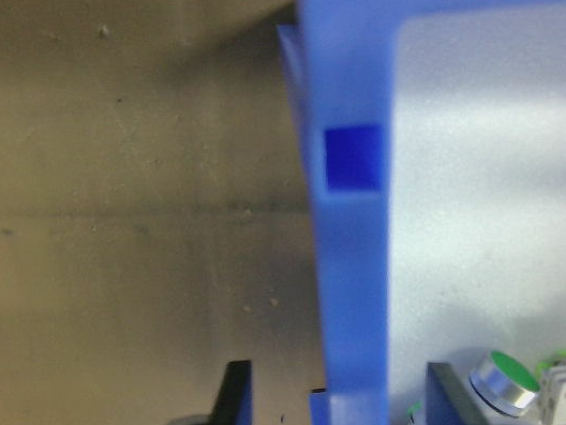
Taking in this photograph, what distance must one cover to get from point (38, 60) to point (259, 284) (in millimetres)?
136

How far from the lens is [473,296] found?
10.03 inches

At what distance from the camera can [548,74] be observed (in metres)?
0.206

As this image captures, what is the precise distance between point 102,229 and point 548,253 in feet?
0.711

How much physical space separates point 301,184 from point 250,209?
1.04 inches

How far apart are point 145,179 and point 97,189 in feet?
0.071

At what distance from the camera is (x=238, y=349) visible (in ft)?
0.857

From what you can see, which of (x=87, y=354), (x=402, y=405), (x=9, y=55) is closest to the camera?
(x=9, y=55)

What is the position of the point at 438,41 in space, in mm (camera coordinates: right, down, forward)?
(62, -68, 197)

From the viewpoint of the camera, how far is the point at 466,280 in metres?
0.250

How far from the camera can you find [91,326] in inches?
9.83

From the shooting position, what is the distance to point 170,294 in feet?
0.802

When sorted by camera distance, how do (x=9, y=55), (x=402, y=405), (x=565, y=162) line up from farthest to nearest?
(x=402, y=405) → (x=565, y=162) → (x=9, y=55)

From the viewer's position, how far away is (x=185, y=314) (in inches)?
9.85

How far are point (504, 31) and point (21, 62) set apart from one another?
190mm

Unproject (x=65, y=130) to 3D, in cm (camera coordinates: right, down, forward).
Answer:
(-9.0, -3.4, 20.8)

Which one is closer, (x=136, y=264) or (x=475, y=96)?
(x=475, y=96)

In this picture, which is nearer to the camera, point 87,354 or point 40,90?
point 40,90

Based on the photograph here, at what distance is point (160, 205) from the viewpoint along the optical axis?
225 mm

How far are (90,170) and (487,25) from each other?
0.568ft

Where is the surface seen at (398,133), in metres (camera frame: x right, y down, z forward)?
(0.050, -0.034, 0.214)

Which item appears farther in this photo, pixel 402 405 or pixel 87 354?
pixel 402 405

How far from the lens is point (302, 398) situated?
0.915 ft
